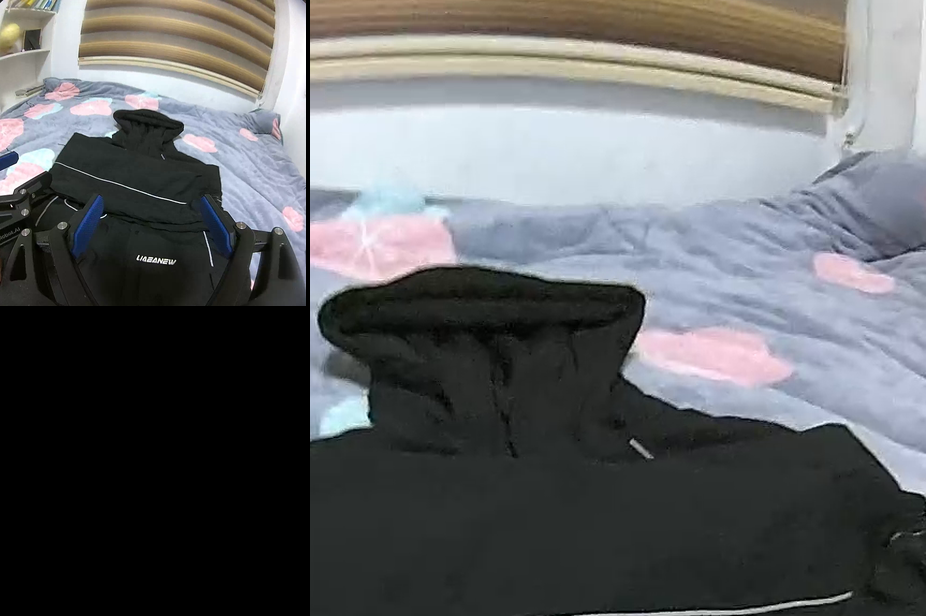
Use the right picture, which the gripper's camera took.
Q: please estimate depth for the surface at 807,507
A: The camera's distance to the surface at 807,507 comes out to 358 mm.
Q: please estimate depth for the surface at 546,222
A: The camera's distance to the surface at 546,222 comes out to 885 mm.
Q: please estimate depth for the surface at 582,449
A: The camera's distance to the surface at 582,449 comes out to 431 mm.
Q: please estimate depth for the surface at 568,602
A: The camera's distance to the surface at 568,602 comes out to 272 mm.
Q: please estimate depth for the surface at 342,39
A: The camera's distance to the surface at 342,39 comes out to 786 mm.
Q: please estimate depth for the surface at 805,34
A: The camera's distance to the surface at 805,34 comes out to 1063 mm.
